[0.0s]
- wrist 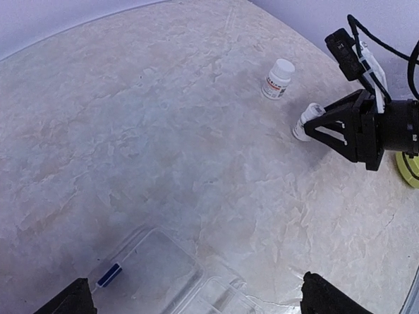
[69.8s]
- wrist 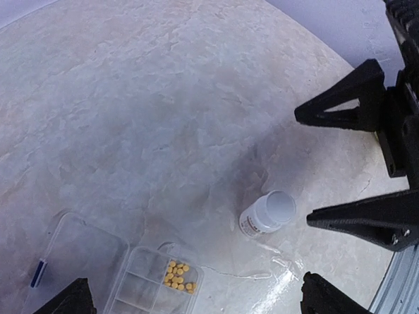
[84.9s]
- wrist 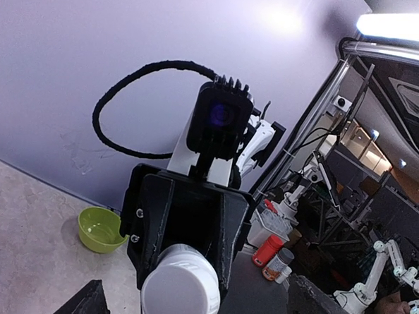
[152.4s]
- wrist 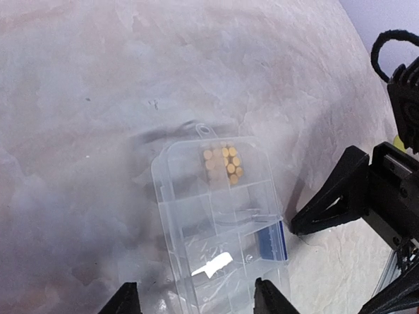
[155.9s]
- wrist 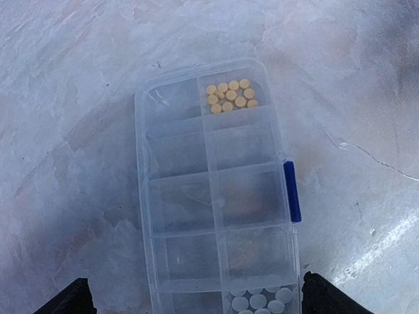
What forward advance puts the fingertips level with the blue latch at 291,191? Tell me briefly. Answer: Roughly 0.034m.
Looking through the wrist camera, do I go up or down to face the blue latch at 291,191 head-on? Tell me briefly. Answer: Direction: up.
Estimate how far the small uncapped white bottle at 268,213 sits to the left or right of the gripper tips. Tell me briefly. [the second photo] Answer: Just about 0.057m to the right.
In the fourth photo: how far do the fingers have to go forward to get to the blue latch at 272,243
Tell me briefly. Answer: 0.049m along the approach axis.
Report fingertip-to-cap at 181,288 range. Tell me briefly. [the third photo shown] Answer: 0.013m away.
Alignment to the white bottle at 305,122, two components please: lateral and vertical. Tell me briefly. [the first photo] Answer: 0.140m to the right and 0.014m up, then it's aligned.
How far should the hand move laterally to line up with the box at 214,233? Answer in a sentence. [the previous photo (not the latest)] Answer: That's 0.011m to the right.
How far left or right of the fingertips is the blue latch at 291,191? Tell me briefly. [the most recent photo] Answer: Close to 0.045m to the right.
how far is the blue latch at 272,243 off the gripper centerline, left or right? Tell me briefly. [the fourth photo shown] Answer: Maybe 0.048m to the right.
